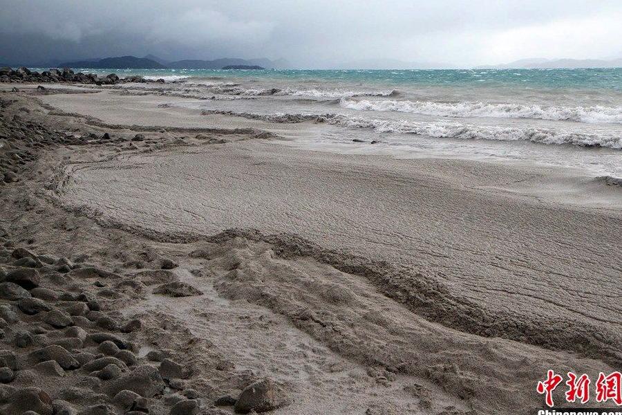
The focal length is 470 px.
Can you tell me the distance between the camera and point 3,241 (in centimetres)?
383

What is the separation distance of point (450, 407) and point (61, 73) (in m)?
45.0

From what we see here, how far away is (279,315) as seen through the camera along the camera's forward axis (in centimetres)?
288

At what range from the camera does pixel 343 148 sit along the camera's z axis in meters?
8.30

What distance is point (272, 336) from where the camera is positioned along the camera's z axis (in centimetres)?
266

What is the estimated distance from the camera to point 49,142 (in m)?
8.35

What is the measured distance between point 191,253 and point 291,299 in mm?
1168

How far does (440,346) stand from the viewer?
98.7 inches

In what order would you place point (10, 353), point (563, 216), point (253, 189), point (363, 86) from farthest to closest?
point (363, 86) > point (253, 189) > point (563, 216) > point (10, 353)

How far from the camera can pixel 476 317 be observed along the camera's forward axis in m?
2.74

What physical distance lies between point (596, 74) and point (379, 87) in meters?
21.7

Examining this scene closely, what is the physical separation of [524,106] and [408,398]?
13.8 metres

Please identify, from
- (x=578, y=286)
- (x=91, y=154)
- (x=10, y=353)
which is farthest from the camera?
(x=91, y=154)

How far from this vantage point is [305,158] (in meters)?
7.05

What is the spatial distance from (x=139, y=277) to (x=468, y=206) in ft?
10.2

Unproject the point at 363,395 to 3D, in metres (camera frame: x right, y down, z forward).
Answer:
(0.25, 0.87, 2.17)

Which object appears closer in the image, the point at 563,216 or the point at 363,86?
the point at 563,216

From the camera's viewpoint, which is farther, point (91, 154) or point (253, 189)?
point (91, 154)

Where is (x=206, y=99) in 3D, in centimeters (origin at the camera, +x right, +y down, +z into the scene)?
(-467, -479, 2086)

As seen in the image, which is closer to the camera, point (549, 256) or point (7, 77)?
point (549, 256)

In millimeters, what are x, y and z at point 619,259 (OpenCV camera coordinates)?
(2237, 378, 3393)

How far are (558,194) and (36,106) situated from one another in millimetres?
14476

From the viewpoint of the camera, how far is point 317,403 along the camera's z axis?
2.11 meters
